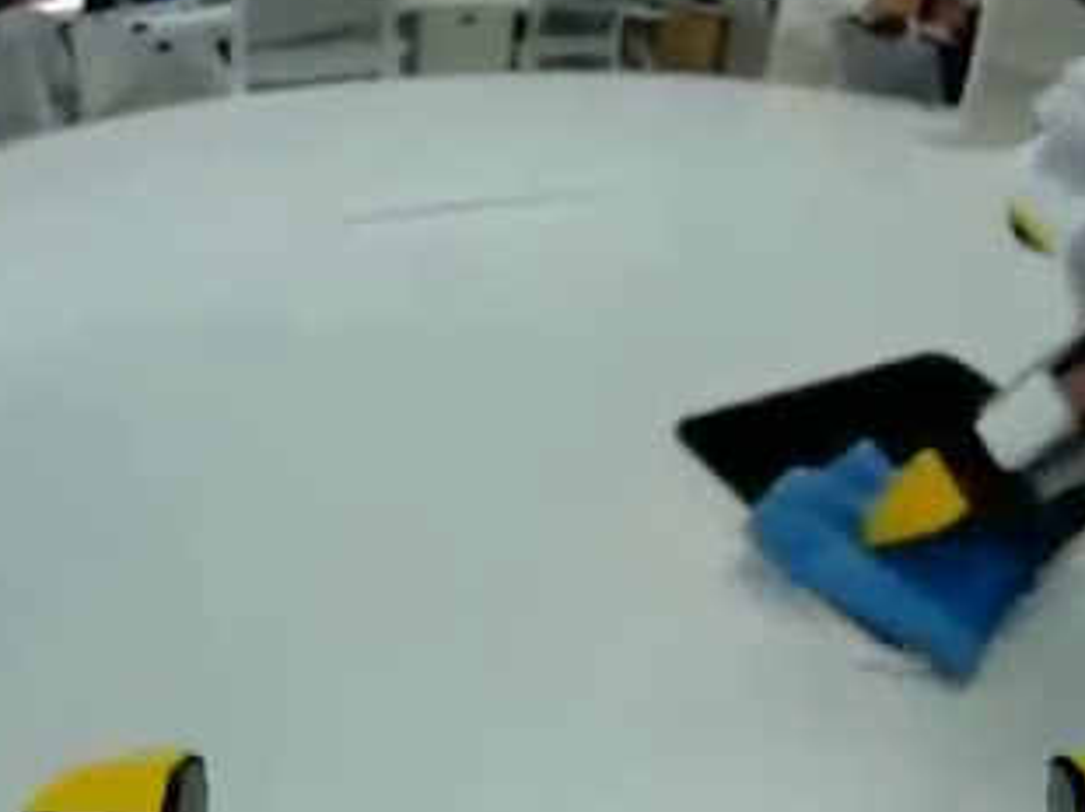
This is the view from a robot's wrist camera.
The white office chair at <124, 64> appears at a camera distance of 79.6 in.
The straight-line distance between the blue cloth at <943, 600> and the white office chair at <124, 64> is 114.7 in.
